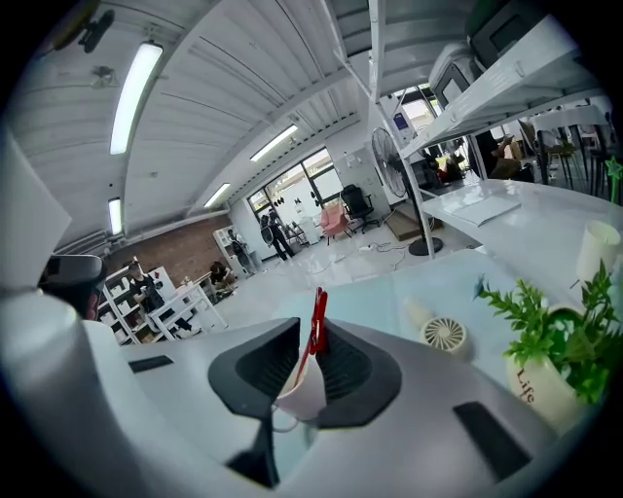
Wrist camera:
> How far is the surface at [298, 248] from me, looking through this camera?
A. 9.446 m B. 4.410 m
B
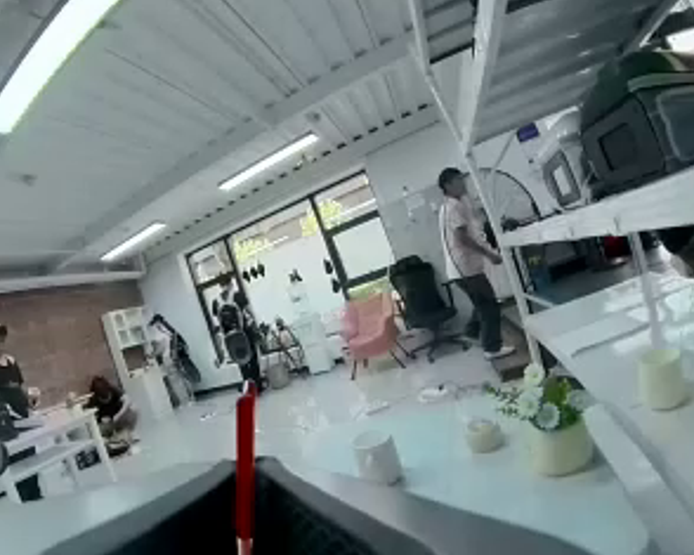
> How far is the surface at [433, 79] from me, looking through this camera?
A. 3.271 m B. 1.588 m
B
